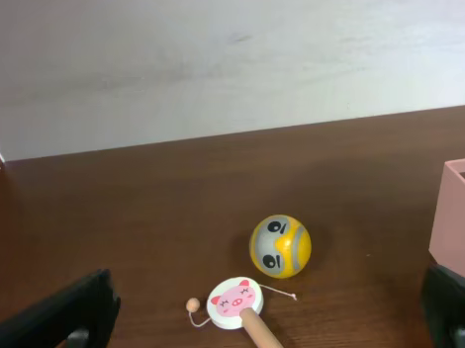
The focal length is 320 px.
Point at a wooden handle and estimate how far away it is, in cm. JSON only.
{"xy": [256, 328], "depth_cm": 25.5}
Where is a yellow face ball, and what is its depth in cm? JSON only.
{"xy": [281, 238], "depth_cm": 28.1}
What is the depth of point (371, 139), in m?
0.544
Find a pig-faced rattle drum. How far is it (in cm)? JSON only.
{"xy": [234, 302], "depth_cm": 28.1}
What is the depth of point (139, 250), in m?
0.372
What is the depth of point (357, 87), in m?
0.603
